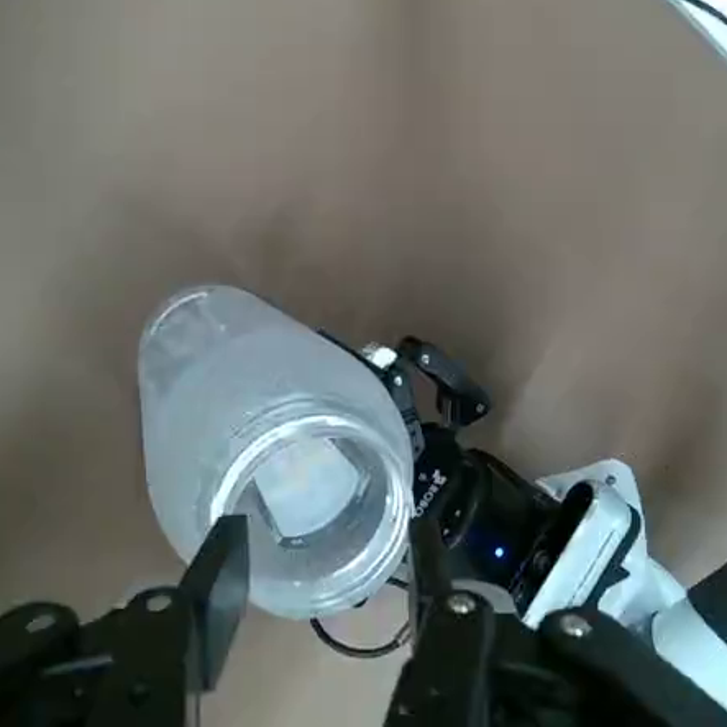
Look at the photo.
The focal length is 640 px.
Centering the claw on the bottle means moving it 19mm left and 22mm up.
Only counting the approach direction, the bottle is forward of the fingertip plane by 33mm.
